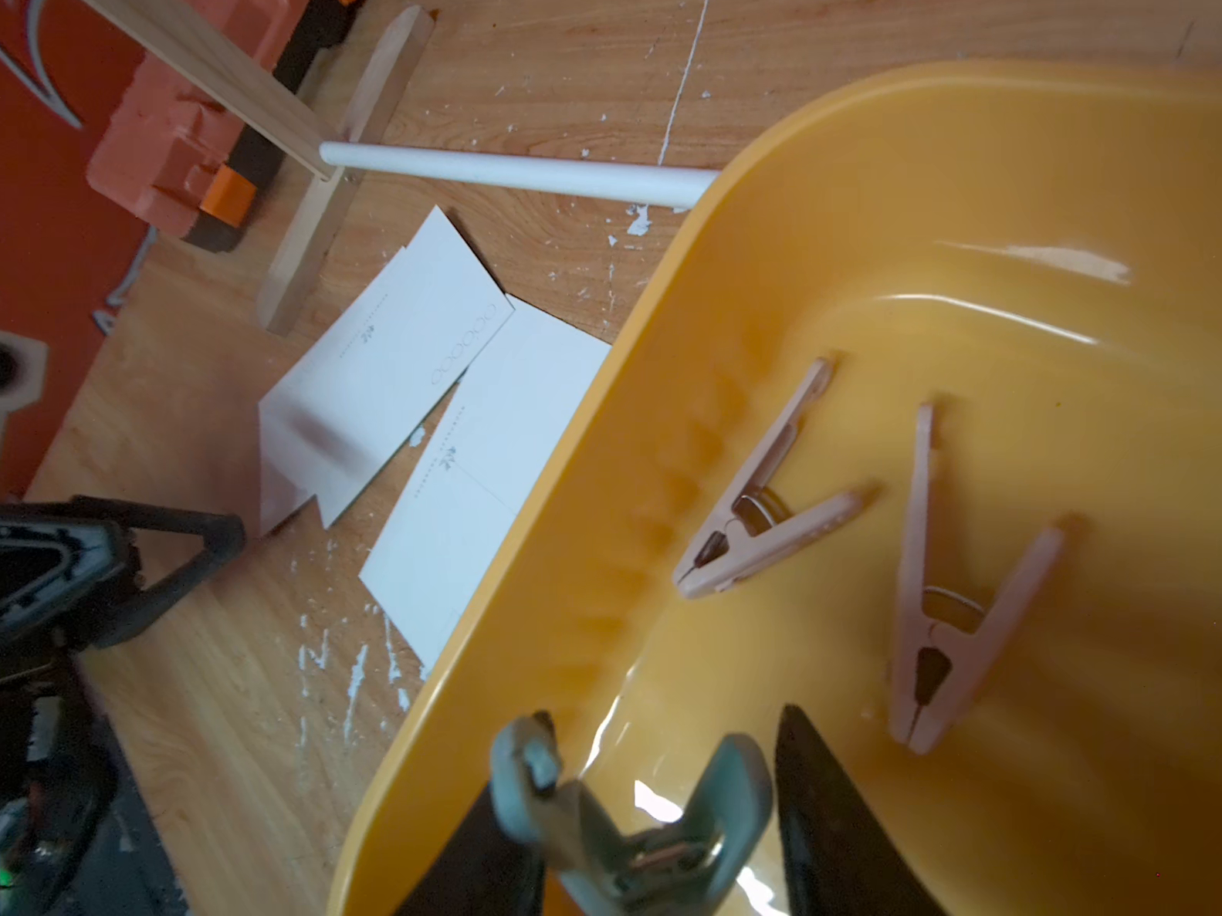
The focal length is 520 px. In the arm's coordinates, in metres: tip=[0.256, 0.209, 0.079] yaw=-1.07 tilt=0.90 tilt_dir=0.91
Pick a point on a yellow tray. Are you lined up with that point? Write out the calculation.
Yellow tray: at (1114, 258)
Going straight down, the gripper lands at: (771, 701)
Error right in the picture ≈ 0.093 m
Error up in the picture ≈ 0.094 m
Picture right, in the arm's axes = (cos(yaw), sin(yaw)) = (cos(-1.07), sin(-1.07)) = (0.480, -0.877)
Picture up, in the arm's axes = (-sin(yaw), cos(yaw)) = (0.877, 0.480)
Move = error right * picture right + error up * picture up = 0.093 * (0.480, -0.877) + 0.094 * (0.877, 0.480) = (0.127, -0.036) m
Target = tip + move = (0.256, 0.209) + (0.127, -0.036) = (0.383, 0.173) m
Length of the move = sqrt(0.127^2 + (-0.036)^2) = 0.132 m
Lined up (within 0.02 m)? 0.132 >= 0.02, so no
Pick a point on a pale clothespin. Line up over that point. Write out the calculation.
Pale clothespin: at (939, 657)
Going straight down, the gripper lands at: (771, 701)
Error right in the picture ≈ 0.046 m
Error up in the picture ≈ 0.013 m
Picture right, in the arm's axes = (cos(yaw), sin(yaw)) = (cos(-1.07), sin(-1.07)) = (0.480, -0.877)
Picture up, in the arm's axes = (-sin(yaw), cos(yaw)) = (0.877, 0.480)
Move = error right * picture right + error up * picture up = 0.046 * (0.480, -0.877) + 0.013 * (0.877, 0.480) = (0.033, -0.034) m
Target = tip + move = (0.256, 0.209) + (0.033, -0.034) = (0.289, 0.175) m
Length of the move = sqrt(0.033^2 + (-0.034)^2) = 0.047 m
Lined up before the move (within 0.02 m)? 0.047 >= 0.02, so no
